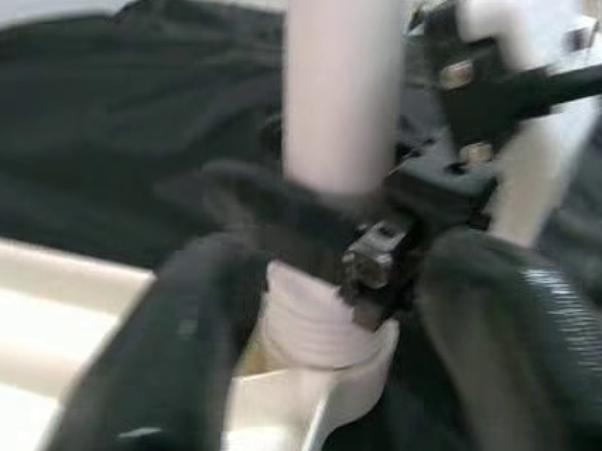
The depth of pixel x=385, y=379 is 9.7 inches.
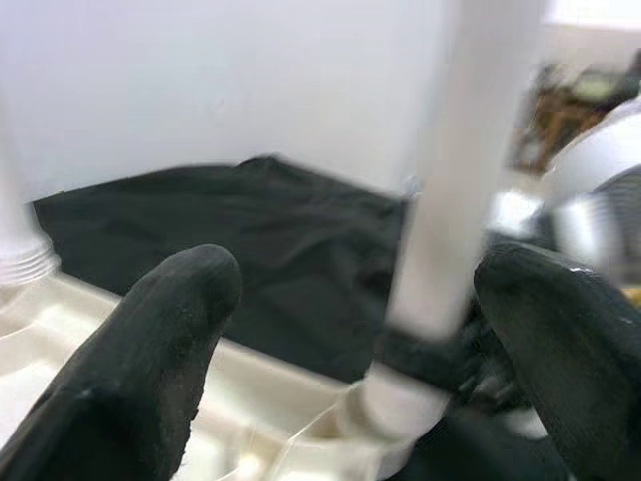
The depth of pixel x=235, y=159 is 28.8 inches.
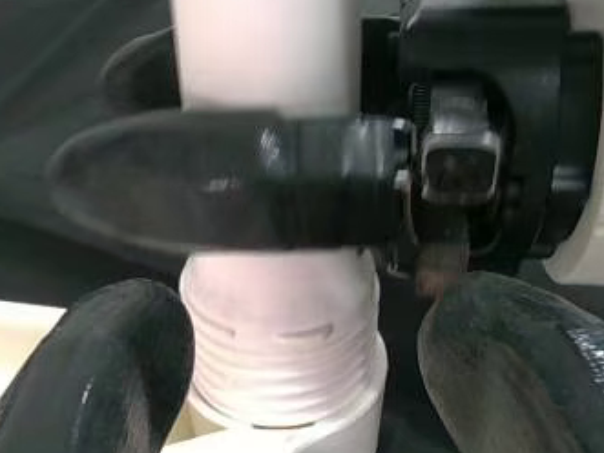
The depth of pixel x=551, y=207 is 5.3 inches.
